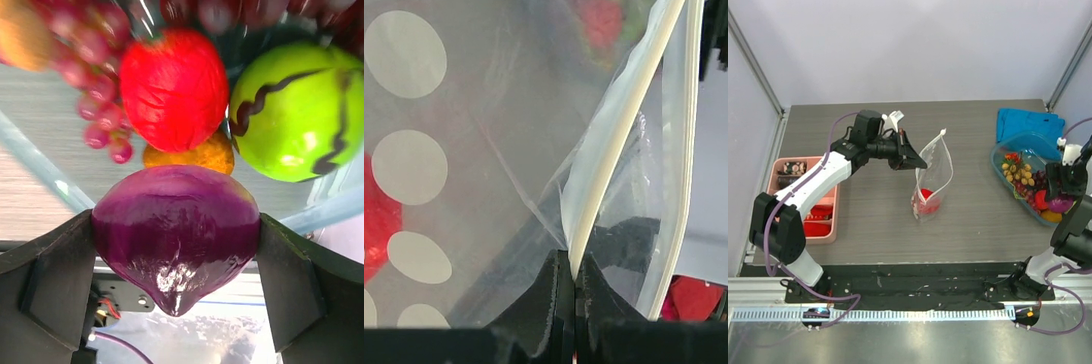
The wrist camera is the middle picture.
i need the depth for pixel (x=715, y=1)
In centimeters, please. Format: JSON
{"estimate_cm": 39.6}
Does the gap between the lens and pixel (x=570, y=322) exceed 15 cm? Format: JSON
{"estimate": false}
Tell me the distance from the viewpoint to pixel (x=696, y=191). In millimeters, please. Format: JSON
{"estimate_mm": 777}
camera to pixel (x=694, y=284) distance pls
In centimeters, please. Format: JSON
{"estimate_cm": 99.4}
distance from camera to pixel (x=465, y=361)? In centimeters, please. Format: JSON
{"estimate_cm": 3.2}
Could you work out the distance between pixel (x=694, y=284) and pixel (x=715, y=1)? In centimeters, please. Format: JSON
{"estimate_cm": 77.3}
